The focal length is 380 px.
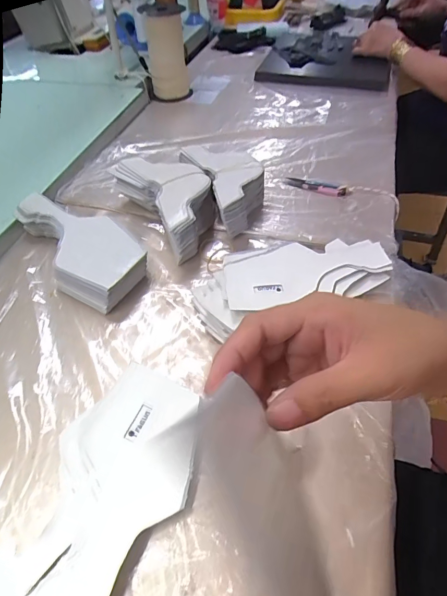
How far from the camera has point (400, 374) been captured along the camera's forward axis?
186mm

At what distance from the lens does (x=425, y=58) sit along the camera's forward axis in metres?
0.774

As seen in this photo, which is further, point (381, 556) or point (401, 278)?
point (401, 278)

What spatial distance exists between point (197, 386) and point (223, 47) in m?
0.988

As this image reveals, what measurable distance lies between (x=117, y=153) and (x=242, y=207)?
0.319 metres

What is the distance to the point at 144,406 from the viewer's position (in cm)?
37.0

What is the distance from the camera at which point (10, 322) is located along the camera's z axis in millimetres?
455

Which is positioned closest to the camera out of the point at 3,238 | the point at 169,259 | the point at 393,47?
the point at 169,259

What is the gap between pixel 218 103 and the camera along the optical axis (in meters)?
0.809

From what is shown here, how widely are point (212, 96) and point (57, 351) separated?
2.272 ft

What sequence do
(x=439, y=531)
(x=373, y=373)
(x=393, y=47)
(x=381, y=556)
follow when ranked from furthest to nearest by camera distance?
1. (x=393, y=47)
2. (x=439, y=531)
3. (x=381, y=556)
4. (x=373, y=373)

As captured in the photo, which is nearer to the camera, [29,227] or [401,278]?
[401,278]

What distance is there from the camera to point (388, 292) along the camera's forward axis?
474mm

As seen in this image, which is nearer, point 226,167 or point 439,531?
point 439,531

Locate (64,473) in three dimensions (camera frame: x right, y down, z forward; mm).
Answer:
(-145, 161, 347)

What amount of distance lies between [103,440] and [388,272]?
14.78 inches

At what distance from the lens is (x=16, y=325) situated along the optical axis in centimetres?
45.3

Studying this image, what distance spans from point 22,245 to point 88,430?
316 mm

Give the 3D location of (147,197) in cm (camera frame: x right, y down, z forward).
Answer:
(-10.8, -14.3, 54.1)

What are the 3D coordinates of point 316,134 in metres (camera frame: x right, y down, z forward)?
(0.175, -0.307, 0.713)

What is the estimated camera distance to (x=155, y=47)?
0.783 meters

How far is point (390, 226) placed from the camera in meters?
0.538

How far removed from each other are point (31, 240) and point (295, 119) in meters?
0.553
